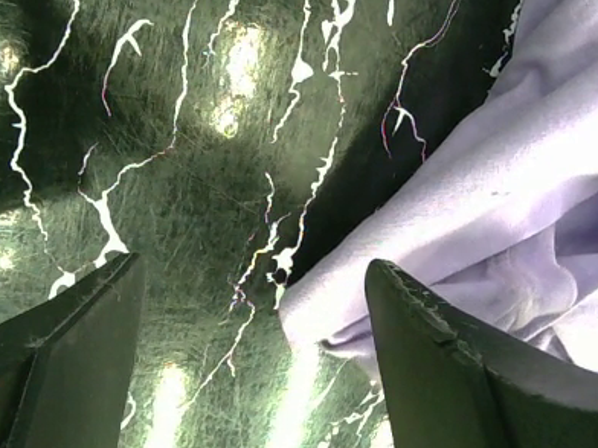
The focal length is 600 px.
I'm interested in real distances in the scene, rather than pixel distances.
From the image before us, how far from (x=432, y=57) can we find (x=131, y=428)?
0.175 m

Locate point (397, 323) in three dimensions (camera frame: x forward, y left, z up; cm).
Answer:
(12.5, -2.0, -2.1)

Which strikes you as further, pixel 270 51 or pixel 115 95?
pixel 270 51

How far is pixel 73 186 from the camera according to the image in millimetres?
162

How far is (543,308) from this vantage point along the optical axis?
0.249m

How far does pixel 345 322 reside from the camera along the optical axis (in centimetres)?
22.2

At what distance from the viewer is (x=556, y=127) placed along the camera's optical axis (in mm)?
204

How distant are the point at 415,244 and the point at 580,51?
90mm

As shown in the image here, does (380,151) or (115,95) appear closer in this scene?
(115,95)

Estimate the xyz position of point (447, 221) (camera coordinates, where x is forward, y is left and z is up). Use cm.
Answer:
(21.3, -5.2, 0.1)

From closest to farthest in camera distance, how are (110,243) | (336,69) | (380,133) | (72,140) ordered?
1. (72,140)
2. (110,243)
3. (336,69)
4. (380,133)

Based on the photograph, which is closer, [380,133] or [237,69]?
[237,69]

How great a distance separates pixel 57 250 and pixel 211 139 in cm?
5.6

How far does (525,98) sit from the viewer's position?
0.720 feet

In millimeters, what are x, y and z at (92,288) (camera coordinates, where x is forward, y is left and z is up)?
(117, 41, -13)

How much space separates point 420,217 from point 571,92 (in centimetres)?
6.6

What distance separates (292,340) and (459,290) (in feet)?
0.231

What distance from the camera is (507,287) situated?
24.7 cm

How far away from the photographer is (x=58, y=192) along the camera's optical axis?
0.525 ft

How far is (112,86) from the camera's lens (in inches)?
6.12

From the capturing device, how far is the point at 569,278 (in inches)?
9.72

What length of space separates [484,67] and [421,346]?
0.166 meters

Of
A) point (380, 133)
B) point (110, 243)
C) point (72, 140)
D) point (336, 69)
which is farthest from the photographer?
point (380, 133)
